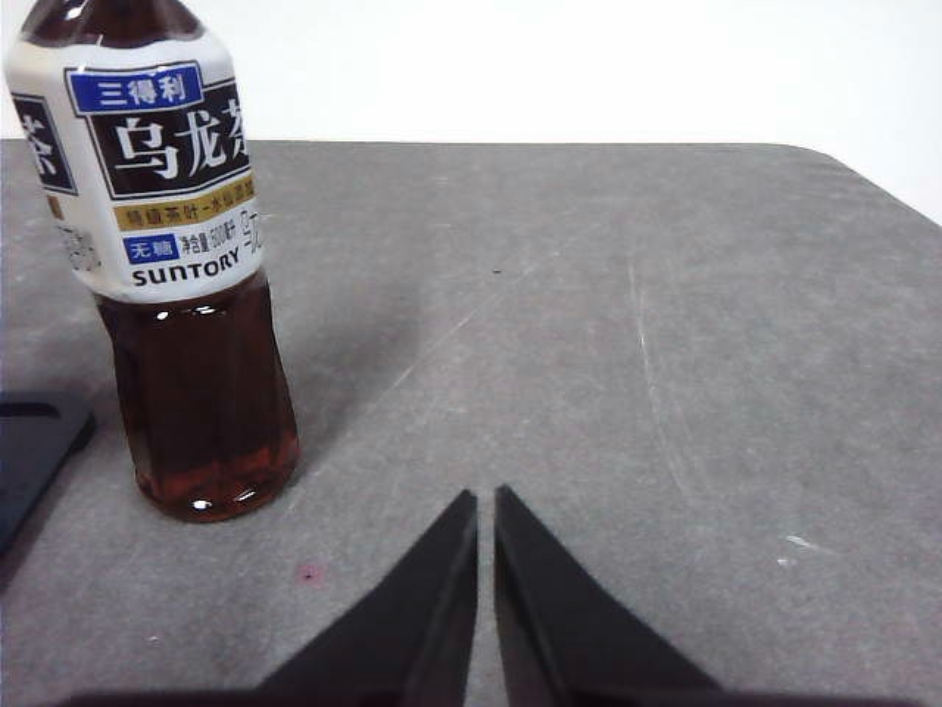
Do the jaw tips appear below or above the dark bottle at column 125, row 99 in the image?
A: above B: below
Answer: B
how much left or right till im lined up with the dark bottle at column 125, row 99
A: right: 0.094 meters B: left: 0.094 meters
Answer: B
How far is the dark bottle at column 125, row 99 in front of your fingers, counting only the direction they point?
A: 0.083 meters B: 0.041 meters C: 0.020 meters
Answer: A
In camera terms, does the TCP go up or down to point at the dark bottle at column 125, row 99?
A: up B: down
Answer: A
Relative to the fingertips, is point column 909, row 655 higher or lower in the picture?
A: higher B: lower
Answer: B
